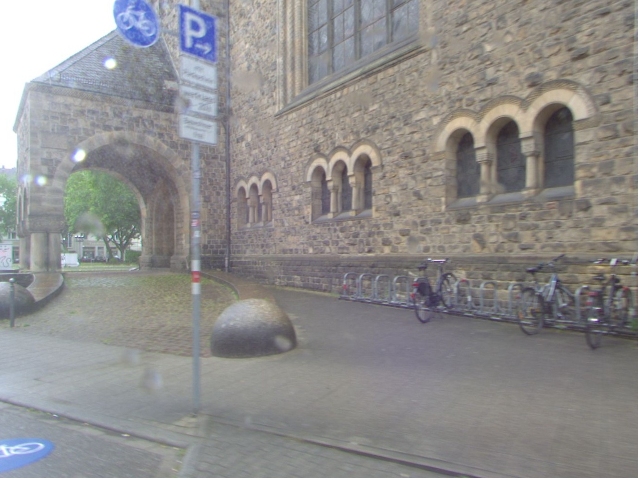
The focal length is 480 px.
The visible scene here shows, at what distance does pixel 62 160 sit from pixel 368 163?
10633 millimetres

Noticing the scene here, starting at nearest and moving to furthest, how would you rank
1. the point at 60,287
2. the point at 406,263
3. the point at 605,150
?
the point at 605,150, the point at 406,263, the point at 60,287

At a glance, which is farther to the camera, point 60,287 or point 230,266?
point 230,266

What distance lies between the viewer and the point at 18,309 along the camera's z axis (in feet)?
34.5

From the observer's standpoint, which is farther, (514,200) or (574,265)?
(514,200)

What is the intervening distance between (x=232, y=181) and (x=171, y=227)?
5.05 meters

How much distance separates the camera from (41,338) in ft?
26.8

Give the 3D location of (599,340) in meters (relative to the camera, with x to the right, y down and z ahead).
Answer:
(4.03, 1.40, 6.88)

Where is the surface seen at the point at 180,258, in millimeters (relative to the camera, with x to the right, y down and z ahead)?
(-5679, 744, 19622)

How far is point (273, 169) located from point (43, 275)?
843 cm

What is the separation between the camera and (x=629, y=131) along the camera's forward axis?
25.0 ft

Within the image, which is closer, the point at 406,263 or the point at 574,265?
the point at 574,265

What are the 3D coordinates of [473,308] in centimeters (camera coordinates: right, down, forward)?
(310, 134, 962)

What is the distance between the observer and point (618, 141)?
777 centimetres

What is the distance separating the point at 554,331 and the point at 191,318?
6744 mm

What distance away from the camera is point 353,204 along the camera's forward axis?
44.2 ft

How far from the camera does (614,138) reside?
25.6 feet

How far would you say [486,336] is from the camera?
744 cm

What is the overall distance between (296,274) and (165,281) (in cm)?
444

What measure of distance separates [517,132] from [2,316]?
11.4 meters

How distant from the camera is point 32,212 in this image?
15934mm

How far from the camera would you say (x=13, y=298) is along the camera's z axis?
9501 mm

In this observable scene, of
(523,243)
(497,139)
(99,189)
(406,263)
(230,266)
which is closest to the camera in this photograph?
(523,243)
